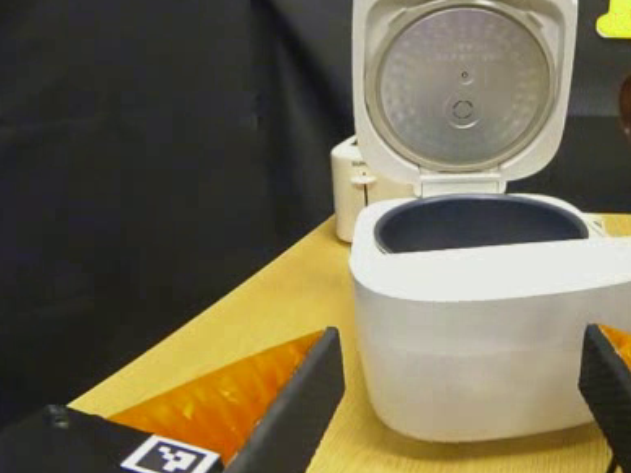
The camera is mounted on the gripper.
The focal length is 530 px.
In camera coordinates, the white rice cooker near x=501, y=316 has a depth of 11 inches.
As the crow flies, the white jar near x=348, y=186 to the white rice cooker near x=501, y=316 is 17 inches.
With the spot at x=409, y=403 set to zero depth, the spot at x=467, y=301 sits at -2 inches.
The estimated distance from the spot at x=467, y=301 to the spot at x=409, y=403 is 4 inches.
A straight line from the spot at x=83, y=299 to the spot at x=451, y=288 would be 29 inches long.
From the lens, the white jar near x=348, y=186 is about 27 inches away.
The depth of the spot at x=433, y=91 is 19 inches.
